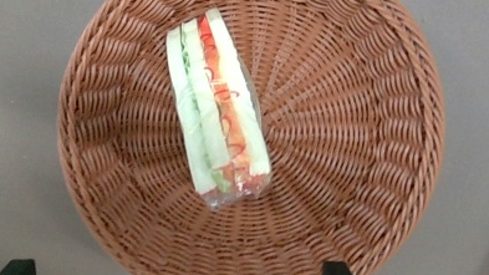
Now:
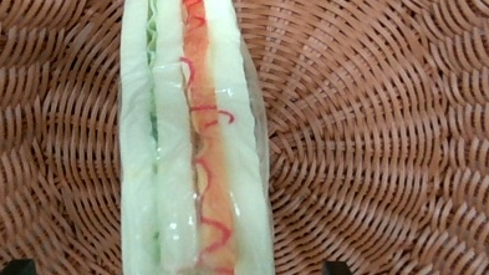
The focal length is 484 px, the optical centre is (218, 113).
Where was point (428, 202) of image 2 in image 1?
[372, 146]
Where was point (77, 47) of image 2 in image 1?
[137, 75]
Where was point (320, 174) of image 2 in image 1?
[298, 135]
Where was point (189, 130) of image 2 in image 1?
[215, 104]
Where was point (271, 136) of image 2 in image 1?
[264, 113]
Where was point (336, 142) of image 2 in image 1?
[305, 112]
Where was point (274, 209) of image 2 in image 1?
[273, 163]
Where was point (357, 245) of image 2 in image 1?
[331, 180]
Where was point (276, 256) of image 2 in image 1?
[279, 196]
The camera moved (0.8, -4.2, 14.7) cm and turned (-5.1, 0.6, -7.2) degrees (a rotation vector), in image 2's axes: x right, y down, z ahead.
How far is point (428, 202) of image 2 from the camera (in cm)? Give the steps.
Match in image 1: (372, 146)
Lens distortion: small
Corrected for the turn = (372, 146) rotated by (5.1, -0.6, 7.2) degrees = (363, 122)
Shift in y = 122 - 202 = -80 px
Pixels from centre = 122 - 113 = 9 px
Depth = (focal length * move down - pixels from centre * move ahead) / shift = (484 * (-4.2) - 9 * 14.7) / (-80) = (-2032.8 - 132.3) / (-80) = -2165.1 / (-80) = 27.1 cm
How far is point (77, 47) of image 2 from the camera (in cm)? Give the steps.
Match in image 1: (137, 75)
Lens distortion: small
Corrected for the turn = (137, 75) rotated by (5.1, -0.6, 7.2) degrees = (139, 21)
Shift in x = 139 - 77 = 62 px
Pixels from centre = 139 - 218 = -79 px
Depth = (focal length * move right - pixels from centre * move ahead) / shift = (484 * 0.8 - (-79) * 14.7) / 62 = (387.2 - (-1161.3)) / 62 = 1548.5 / 62 = 25.0 cm
